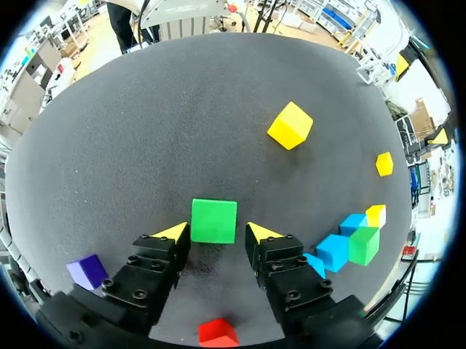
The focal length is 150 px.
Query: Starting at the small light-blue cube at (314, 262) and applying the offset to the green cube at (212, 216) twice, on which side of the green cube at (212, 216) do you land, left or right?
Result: Left.
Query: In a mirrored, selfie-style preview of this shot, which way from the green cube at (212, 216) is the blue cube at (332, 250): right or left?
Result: Left.
